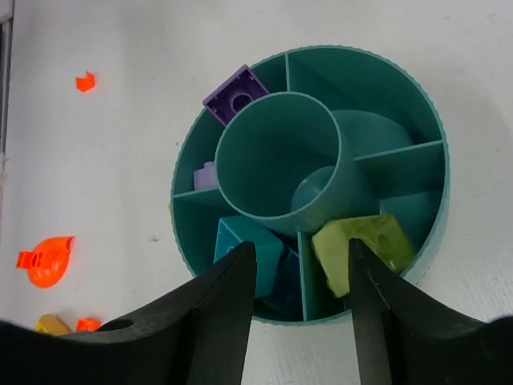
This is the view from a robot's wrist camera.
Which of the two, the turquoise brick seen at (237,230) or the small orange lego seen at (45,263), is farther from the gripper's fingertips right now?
the small orange lego
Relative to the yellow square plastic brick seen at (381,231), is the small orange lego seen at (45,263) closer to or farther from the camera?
farther
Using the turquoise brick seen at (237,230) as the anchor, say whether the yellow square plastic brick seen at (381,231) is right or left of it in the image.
right
